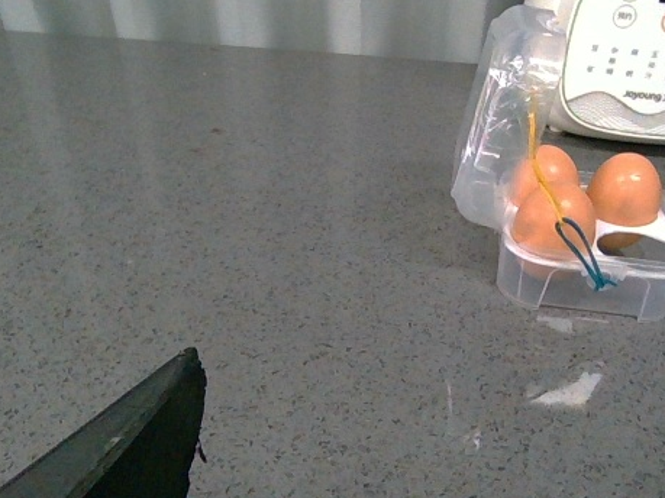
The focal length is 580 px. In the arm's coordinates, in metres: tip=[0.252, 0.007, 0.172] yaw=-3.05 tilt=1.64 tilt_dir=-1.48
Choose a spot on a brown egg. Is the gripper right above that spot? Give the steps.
Brown egg: pixel (557, 164)
Spot straight below the gripper: below the image
Error right in the image ≈ 0.091 m
Error up in the image ≈ 0.235 m
Image right, in the arm's axes = (cos(yaw), sin(yaw)) = (cos(-3.05), sin(-3.05)) = (-0.996, -0.091)
Image up, in the arm's axes = (-sin(yaw), cos(yaw)) = (0.091, -0.996)
Move = error right × image right + error up × image up = 0.091 × (-0.996, -0.091) + 0.235 × (0.091, -0.996) = (-0.069, -0.242) m
New position = tip + move = (0.252, 0.007) + (-0.069, -0.242) = (0.183, -0.235) m
Length of the move = √((-0.069)² + (-0.242)²) = 0.252 m
Lined up (within 0.02 m)? 0.252 ≥ 0.02, so no
